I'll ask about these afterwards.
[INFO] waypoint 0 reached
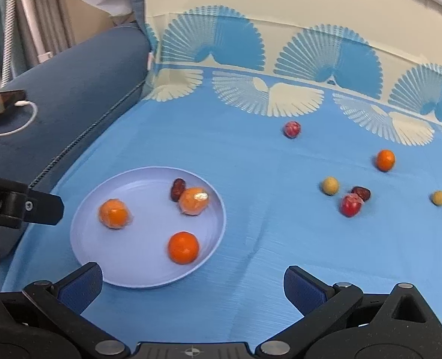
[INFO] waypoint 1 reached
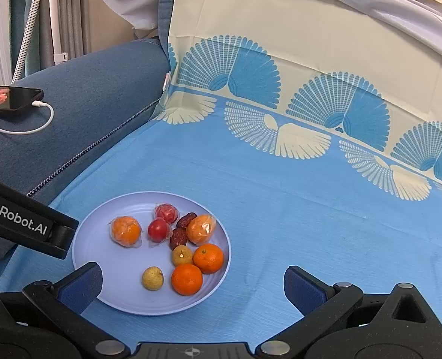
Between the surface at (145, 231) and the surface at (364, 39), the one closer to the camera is the surface at (145, 231).
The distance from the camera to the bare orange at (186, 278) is 290mm.
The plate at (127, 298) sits 279mm from the camera.
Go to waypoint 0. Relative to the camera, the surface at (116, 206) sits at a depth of 328mm.
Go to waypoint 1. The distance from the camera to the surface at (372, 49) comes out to 548mm.
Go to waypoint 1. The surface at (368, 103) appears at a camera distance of 601mm.
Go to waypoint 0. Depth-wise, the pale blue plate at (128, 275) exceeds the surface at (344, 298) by 211mm.
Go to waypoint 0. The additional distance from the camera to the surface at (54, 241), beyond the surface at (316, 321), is 254mm.
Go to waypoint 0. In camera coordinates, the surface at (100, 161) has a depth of 445mm.
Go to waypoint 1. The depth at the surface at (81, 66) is 463mm.
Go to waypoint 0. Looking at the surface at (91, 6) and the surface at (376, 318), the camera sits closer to the surface at (376, 318).
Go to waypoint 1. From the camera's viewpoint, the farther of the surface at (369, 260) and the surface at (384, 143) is the surface at (384, 143).
